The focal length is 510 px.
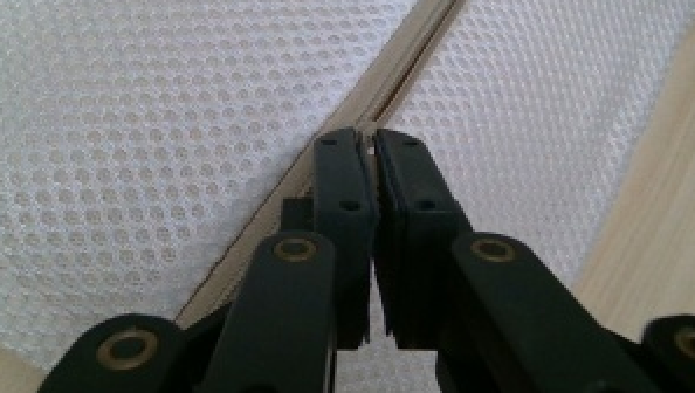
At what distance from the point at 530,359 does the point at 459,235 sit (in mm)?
27

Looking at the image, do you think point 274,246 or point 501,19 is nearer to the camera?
point 274,246

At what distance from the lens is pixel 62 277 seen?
9.7cm

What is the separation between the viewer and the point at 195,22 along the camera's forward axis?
116 mm

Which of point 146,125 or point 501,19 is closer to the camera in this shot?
point 146,125

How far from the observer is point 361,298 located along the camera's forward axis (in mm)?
84

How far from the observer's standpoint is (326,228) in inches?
3.20

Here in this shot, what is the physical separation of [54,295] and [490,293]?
0.081 meters

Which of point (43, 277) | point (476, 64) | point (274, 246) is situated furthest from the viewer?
point (476, 64)

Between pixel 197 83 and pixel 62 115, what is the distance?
0.029 m

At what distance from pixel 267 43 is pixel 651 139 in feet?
0.441

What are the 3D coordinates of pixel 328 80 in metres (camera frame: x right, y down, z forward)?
(-0.005, -0.028, 0.119)

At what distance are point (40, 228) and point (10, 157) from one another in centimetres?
1.6

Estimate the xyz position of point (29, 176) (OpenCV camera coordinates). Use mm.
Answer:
(-63, -4, 97)

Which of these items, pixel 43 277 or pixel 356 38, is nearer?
pixel 43 277

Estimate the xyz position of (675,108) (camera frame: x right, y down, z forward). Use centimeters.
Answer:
(11.4, -3.1, 17.9)

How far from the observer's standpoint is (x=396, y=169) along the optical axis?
3.60 inches

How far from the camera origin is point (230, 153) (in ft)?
0.358

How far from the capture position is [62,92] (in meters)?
0.103

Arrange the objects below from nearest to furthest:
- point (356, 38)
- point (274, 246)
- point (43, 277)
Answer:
1. point (274, 246)
2. point (43, 277)
3. point (356, 38)

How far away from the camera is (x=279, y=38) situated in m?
0.120

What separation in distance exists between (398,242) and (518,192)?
0.077 metres

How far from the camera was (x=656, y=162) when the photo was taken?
0.172m
